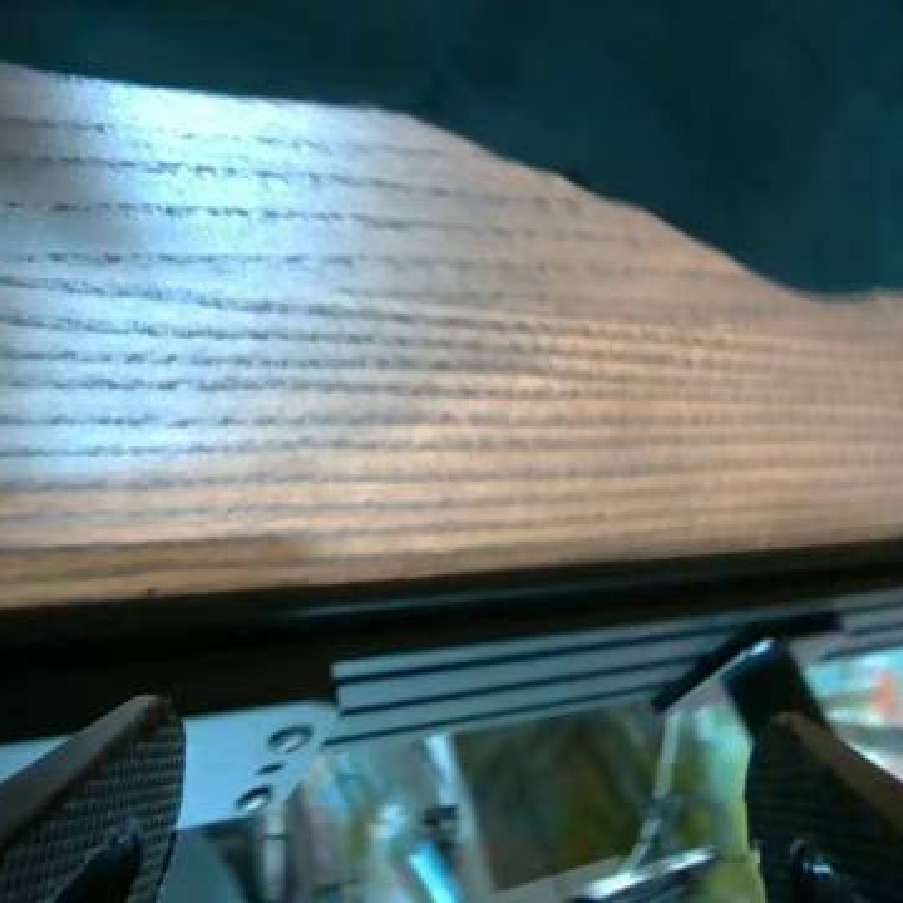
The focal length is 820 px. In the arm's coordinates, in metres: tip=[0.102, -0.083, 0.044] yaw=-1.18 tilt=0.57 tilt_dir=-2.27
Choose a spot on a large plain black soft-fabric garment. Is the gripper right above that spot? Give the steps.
Large plain black soft-fabric garment: pixel (889, 141)
Going straight down, the gripper lands at: (363, 377)
Offset right in the image ~ 0.082 m
Offset up in the image ~ 0.027 m
Image right, in the arm's axes = (cos(yaw), sin(yaw)) = (cos(-1.18), sin(-1.18)) = (0.381, -0.925)
Image up, in the arm's axes = (-sin(yaw), cos(yaw)) = (0.925, 0.381)
Move = offset right * image right + offset up * image up = 0.082 * (0.381, -0.925) + 0.027 * (0.925, 0.381) = (0.056, -0.066) m
New position = tip + move = (0.102, -0.083) + (0.056, -0.066) = (0.158, -0.149) m
Length of the move = sqrt(0.056**2 + (-0.066)**2) = 0.087 m
Lined up (within 0.02 m)? 0.087 >= 0.02, so no
